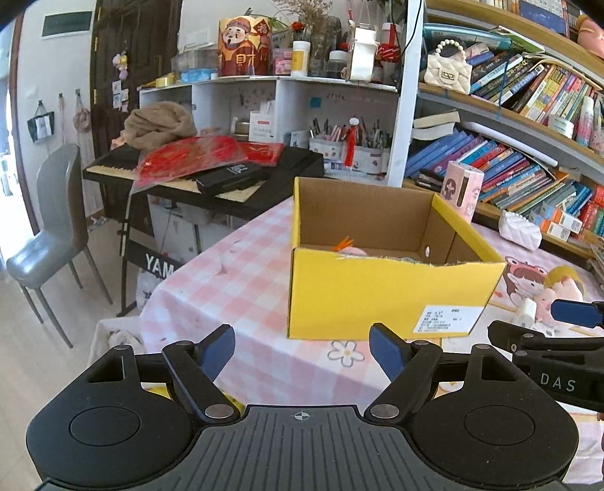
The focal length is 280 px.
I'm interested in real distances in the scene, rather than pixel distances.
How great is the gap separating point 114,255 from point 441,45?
205.7cm

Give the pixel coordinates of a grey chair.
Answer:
(49, 242)

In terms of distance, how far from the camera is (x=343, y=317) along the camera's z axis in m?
0.282

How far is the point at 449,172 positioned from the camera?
48.7 centimetres

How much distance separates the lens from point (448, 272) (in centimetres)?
25.4

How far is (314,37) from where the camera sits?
69.3 cm

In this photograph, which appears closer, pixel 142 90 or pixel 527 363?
pixel 527 363

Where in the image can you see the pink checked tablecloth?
(234, 287)

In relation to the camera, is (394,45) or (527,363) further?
(394,45)

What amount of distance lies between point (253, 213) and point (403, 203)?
31.1 centimetres

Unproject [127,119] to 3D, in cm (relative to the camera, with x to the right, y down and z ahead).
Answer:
(-71.0, -56.5, 86.4)

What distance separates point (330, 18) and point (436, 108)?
1.456ft

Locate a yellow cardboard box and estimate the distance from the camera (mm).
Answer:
(378, 298), 269 mm

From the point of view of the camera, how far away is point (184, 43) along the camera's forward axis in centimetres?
102.3

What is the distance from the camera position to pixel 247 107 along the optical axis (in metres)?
1.088

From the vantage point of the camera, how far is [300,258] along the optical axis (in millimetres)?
243

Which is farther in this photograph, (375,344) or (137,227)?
(137,227)

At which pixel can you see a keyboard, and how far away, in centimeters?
(183, 184), 65.9 centimeters

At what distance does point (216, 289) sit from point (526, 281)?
22.32 inches

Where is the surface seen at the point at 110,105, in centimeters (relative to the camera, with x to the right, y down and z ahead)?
(-140.7, -112.9, 145.7)

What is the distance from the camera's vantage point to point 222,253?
1.423 ft
